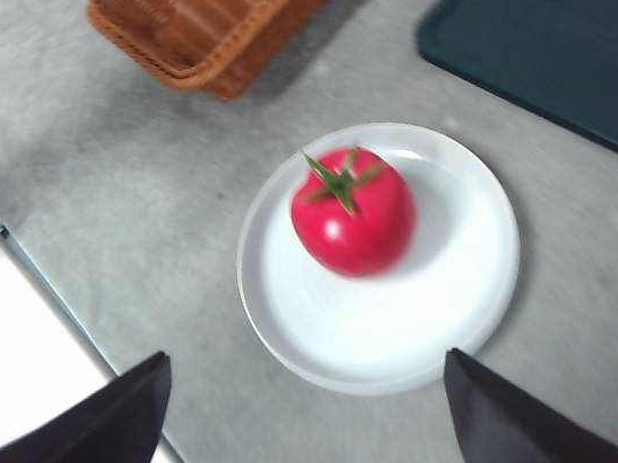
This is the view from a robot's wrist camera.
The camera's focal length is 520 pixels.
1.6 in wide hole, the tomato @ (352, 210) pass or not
Nope
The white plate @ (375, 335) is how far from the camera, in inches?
13.1 in
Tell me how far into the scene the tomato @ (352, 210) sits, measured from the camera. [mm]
302 mm
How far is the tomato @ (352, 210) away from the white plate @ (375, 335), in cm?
8.6 cm
